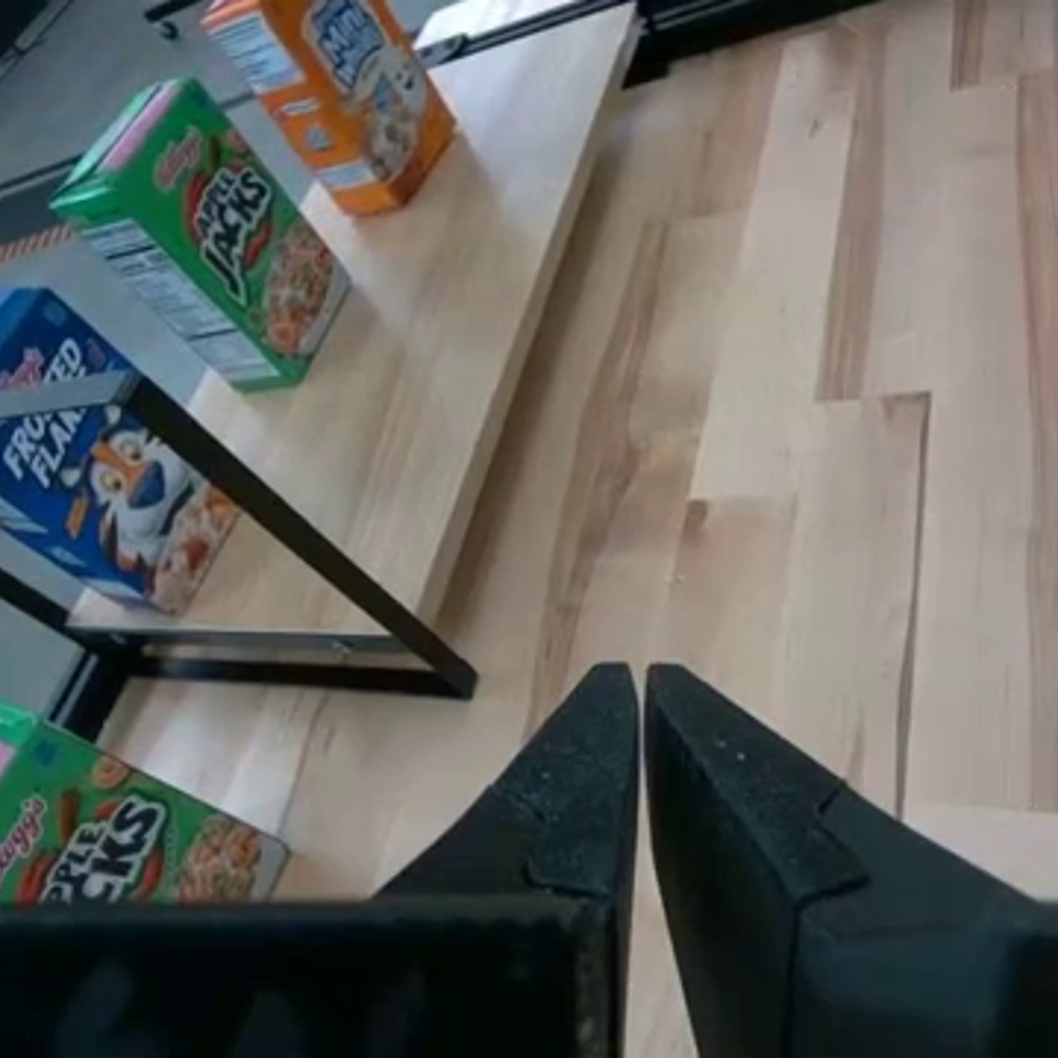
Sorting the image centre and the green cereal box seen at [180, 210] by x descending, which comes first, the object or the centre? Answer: The centre.
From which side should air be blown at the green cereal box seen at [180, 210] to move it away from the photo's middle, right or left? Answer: Right.
